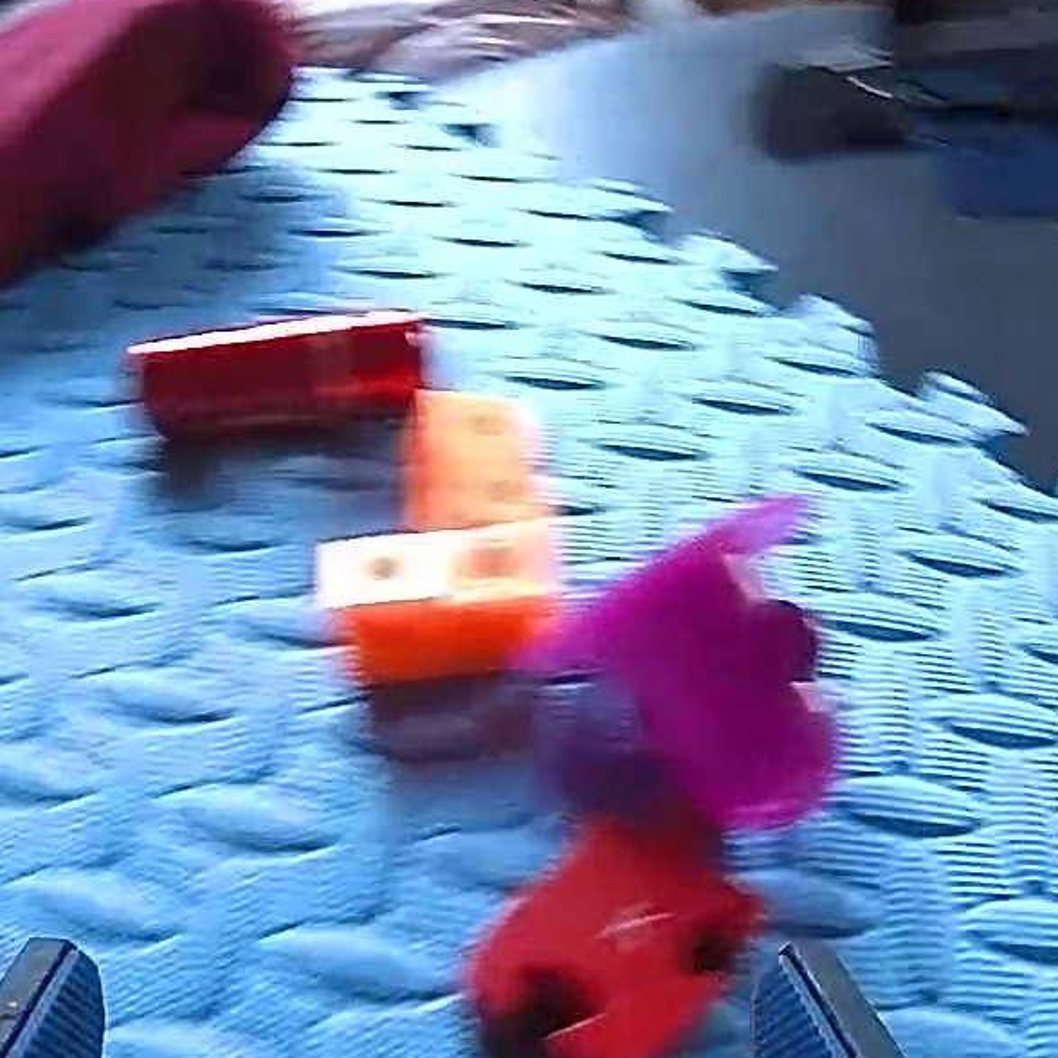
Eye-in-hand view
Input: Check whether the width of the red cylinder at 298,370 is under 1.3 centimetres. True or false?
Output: false
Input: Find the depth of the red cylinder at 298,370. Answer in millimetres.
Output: 243 millimetres
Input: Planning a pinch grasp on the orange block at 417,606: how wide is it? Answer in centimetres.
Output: 2.7 centimetres
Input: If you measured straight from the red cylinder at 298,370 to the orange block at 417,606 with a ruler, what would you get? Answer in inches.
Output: 3.0 inches
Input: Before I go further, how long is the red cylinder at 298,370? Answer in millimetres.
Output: 67 millimetres
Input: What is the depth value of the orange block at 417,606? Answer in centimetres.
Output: 19.6 centimetres
